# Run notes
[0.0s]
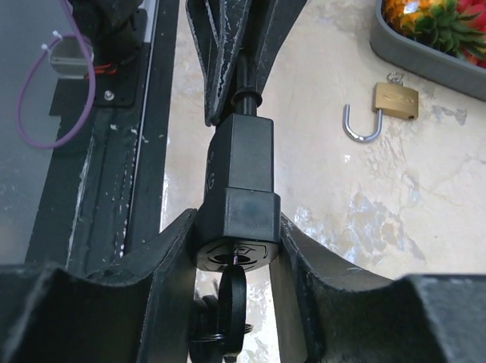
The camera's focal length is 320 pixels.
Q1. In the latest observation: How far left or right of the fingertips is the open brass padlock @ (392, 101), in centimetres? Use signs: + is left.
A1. -23.8

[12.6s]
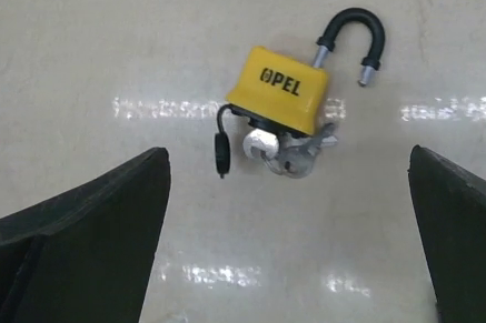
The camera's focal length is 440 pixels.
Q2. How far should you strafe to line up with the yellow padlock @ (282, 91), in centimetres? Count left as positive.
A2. 0.4

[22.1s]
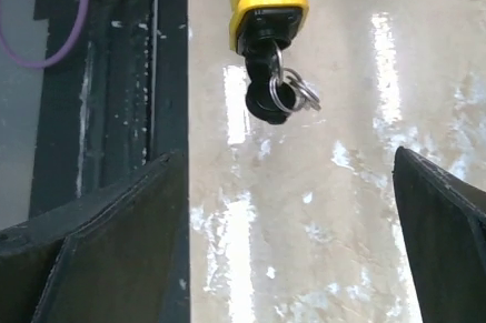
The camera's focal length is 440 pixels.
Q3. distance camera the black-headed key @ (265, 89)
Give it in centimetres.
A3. 18.1

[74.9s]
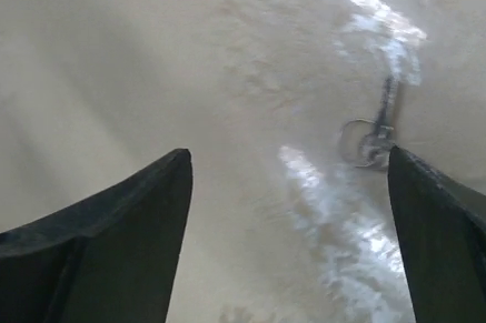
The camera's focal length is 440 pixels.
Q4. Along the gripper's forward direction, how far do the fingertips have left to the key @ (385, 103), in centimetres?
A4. 4.9

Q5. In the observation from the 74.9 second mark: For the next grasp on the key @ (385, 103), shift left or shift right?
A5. right

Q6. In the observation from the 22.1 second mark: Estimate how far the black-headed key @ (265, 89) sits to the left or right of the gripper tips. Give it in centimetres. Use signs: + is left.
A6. 1.0

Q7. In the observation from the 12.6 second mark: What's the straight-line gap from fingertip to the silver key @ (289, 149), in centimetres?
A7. 9.3

